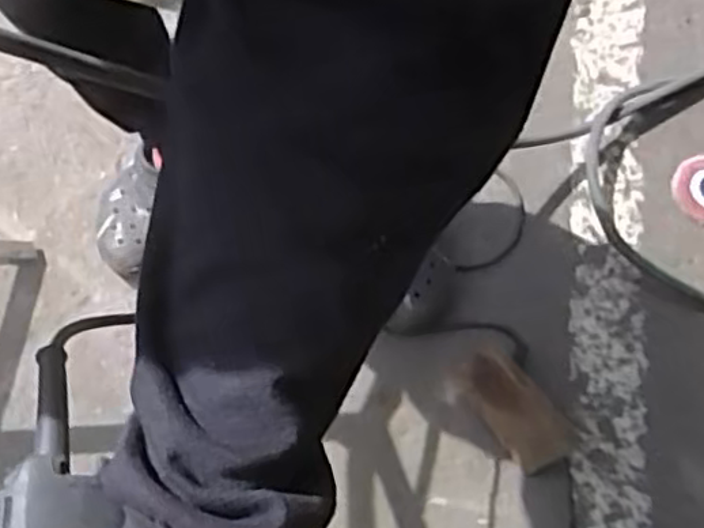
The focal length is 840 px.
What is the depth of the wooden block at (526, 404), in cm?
99.7
